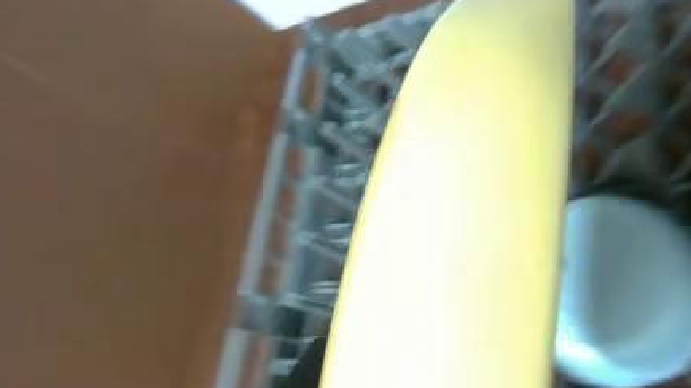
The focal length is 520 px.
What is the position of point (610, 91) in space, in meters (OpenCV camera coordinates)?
(0.211, -0.082, 0.400)

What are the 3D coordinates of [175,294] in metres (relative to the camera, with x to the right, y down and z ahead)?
(-0.202, 0.120, 0.629)

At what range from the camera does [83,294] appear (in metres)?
0.549

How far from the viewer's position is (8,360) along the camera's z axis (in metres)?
0.496

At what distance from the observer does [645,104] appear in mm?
380

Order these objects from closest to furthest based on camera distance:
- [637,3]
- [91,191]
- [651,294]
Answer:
[651,294] → [637,3] → [91,191]

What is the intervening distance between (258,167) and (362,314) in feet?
2.076

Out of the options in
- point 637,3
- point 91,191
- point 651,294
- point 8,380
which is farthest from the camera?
point 91,191

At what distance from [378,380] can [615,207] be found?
0.921 ft

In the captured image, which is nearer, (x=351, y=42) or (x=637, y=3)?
(x=637, y=3)

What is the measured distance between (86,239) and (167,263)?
0.098 meters

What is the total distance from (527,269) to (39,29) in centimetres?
59.7

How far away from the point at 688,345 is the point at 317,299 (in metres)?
0.323

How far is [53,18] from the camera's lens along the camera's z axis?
0.538 m

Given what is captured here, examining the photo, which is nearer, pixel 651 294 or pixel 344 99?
pixel 651 294

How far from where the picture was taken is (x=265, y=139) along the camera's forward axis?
0.700 m

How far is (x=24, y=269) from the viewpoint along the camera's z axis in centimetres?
50.8

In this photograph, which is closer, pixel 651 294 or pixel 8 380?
pixel 651 294

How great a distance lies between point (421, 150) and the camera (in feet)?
0.236

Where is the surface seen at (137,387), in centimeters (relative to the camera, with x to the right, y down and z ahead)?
(-23.0, 21.5, 58.8)

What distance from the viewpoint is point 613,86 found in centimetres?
39.9

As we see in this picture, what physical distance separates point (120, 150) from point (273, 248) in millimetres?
227

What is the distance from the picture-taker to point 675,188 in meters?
0.348
